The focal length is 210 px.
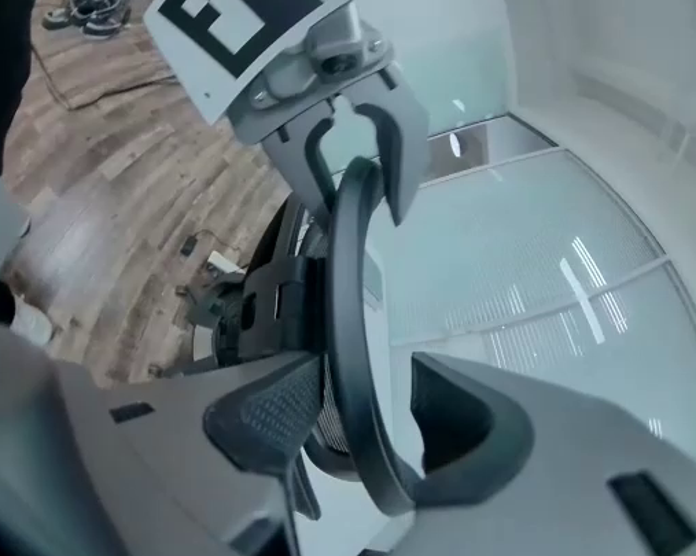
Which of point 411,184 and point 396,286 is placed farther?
point 396,286

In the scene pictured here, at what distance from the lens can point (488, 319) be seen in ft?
2.635

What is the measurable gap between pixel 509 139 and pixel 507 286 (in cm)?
161.7

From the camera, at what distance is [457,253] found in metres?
1.032

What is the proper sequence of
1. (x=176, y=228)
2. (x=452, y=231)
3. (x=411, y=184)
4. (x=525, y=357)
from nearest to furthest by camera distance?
(x=411, y=184) < (x=525, y=357) < (x=176, y=228) < (x=452, y=231)

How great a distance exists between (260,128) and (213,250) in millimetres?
1094

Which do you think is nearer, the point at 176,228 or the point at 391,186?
the point at 391,186

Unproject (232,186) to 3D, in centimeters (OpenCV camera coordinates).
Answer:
(-73.9, -55.9, 115.3)

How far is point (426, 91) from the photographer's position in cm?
139.5

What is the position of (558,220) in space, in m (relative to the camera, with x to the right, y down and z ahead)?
(1.145, -0.282, 0.787)

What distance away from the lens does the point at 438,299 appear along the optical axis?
3.160 feet

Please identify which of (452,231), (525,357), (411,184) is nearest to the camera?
(411,184)

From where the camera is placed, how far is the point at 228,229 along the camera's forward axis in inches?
42.56

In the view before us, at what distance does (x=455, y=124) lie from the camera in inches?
63.73

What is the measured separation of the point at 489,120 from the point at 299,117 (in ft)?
8.360

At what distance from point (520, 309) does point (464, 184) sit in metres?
0.954

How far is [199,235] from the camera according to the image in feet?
3.117

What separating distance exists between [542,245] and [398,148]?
3.846ft

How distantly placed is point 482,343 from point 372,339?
0.469 meters

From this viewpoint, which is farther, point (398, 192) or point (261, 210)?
point (261, 210)

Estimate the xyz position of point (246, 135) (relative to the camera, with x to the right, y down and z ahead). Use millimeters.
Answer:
(-69, -92, 112)

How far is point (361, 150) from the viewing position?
2.025 m

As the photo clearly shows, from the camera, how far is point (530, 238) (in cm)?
84.4
